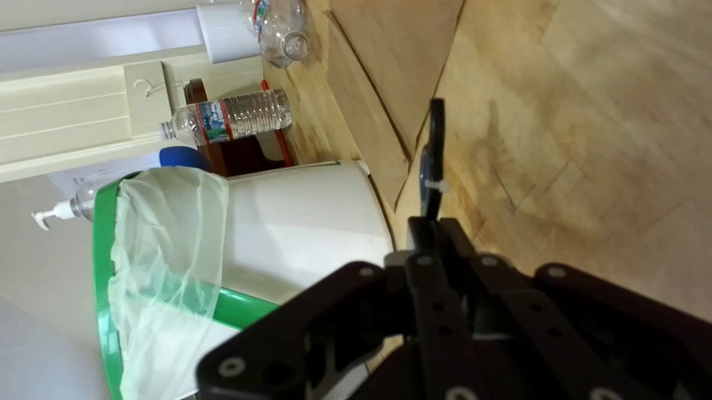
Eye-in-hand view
Input: How far does pixel x=525, y=298 lie from the point of view of this shot? Reply in plain English.
Output: Somewhere near 10.1 cm.
Input: Is pixel x=414, y=271 nearer to the camera than pixel x=359, y=22, or the other way round? Reply in plain English.
Output: It's pixel x=414, y=271.
Input: Of pixel x=102, y=259 and pixel x=262, y=218, which is a longer way from the camera? Reply in plain English.
Output: Probably pixel x=262, y=218.
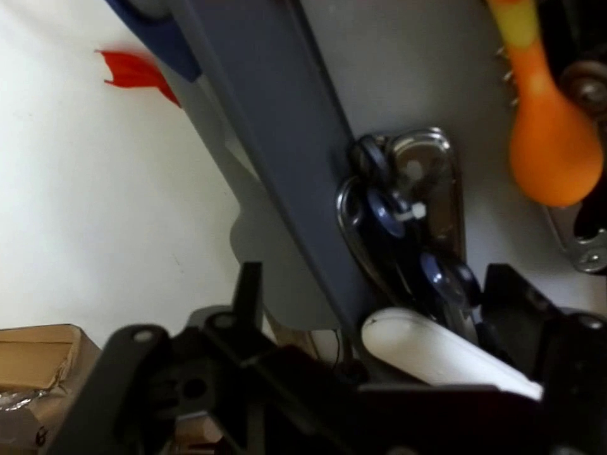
Input: How far does pixel x=85, y=88 lie from the point of view of this shot? Reply in plain English.
Output: Somewhere near 20.7 cm.
Input: Is pixel x=87, y=409 nearer to the camera than pixel x=463, y=362, or the other way round? Reply in plain English.
Output: It's pixel x=87, y=409.
Input: Of pixel x=134, y=288 and pixel x=193, y=121, which is a longer way from the camera? Reply in plain English.
Output: Probably pixel x=134, y=288.
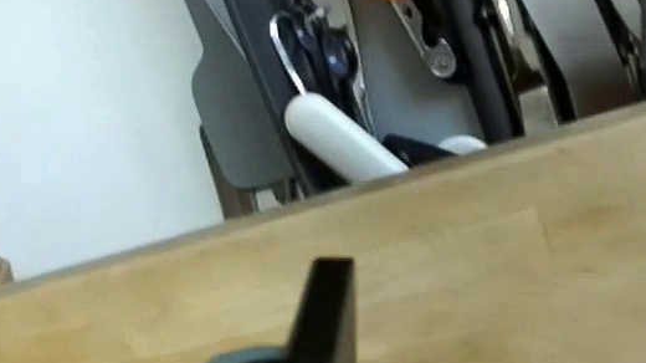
Input: How far does pixel x=383, y=35 lie from the point of view of this shot? Reply in plain English.
Output: Somewhere near 53.2 cm.
Input: Is pixel x=271, y=184 nearer to the camera than pixel x=306, y=213, or the other way round? Reply in plain English.
Output: It's pixel x=306, y=213.
Input: Of pixel x=378, y=70 and pixel x=603, y=352, which is a longer way from the camera? Reply in plain English.
Output: Probably pixel x=378, y=70.
